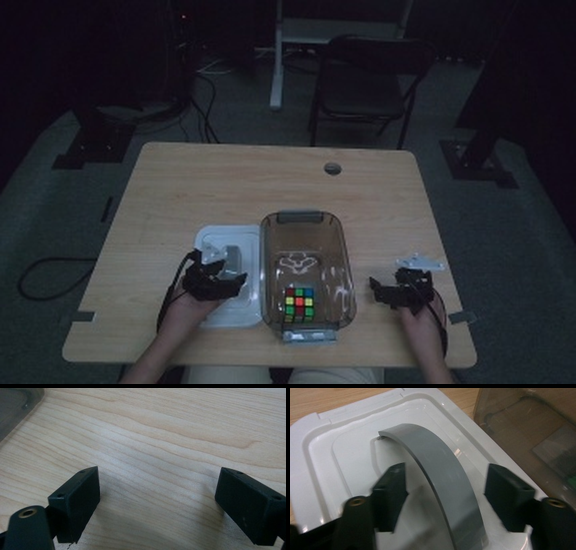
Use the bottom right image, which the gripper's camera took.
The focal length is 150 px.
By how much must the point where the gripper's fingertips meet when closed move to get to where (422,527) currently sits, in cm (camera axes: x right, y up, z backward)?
(-1.8, -3.8, -0.2)

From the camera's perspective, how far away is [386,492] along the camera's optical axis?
0.065 meters

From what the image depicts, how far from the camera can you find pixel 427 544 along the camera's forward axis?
11.0 centimetres

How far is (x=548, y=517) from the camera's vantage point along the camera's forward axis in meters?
0.058

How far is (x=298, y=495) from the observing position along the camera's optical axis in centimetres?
11.8

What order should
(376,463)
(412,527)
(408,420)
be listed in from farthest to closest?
(408,420) > (376,463) > (412,527)

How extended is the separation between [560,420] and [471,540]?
0.199 metres

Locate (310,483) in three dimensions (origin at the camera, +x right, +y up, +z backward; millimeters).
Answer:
(-104, -12, -123)

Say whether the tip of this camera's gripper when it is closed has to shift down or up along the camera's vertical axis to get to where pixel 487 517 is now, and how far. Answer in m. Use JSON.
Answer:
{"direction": "down", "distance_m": 0.033}

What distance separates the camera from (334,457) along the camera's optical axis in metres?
0.136

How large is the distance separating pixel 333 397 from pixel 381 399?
0.056m

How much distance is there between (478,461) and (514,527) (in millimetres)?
82

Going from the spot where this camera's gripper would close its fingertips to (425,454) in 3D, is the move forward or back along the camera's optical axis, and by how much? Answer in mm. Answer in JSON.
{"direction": "back", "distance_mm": 26}

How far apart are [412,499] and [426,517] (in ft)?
0.064

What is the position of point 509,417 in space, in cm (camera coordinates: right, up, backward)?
(9.5, 6.4, -18.1)

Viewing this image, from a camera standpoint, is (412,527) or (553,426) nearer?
(412,527)

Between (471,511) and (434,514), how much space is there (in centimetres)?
3.9

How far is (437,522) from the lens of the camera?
0.385 feet

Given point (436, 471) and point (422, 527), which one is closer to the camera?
point (436, 471)

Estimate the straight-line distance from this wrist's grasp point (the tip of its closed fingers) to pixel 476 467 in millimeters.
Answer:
46

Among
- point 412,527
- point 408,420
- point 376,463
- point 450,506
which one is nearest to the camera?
point 450,506

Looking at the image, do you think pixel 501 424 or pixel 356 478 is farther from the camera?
pixel 501 424

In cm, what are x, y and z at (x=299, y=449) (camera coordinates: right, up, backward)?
(-12.5, 1.8, -13.6)

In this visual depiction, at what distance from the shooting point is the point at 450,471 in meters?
0.088

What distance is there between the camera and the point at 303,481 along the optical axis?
0.123 m

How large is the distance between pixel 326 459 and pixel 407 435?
0.298 feet

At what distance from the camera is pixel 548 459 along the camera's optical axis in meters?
0.155
